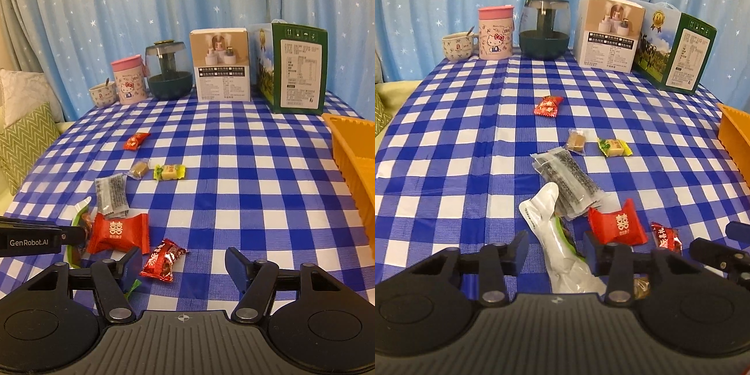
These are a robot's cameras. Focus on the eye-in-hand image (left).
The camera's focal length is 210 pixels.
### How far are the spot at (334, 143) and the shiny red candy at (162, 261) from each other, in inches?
11.6

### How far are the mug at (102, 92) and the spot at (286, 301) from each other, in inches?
26.1

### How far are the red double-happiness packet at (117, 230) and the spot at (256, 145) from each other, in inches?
9.8

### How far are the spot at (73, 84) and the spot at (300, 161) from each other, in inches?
47.7

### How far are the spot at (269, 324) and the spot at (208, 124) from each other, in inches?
15.5

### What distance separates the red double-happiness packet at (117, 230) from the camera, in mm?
216

